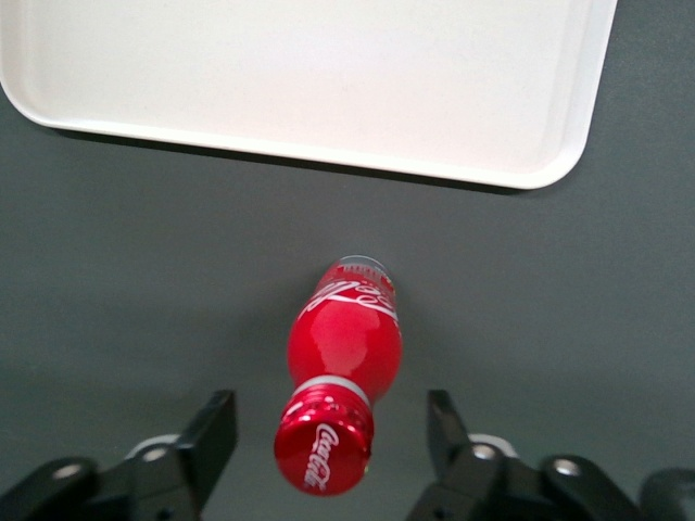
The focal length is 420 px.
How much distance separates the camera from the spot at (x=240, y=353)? Approximately 30.6 centimetres
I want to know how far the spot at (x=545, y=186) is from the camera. Approximately 27.9 centimetres
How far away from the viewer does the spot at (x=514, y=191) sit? Approximately 28.1 centimetres
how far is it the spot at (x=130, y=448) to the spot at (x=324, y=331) Approximately 25.3 centimetres
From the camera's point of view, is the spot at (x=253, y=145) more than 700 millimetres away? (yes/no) No
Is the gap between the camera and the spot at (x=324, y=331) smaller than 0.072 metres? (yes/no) No
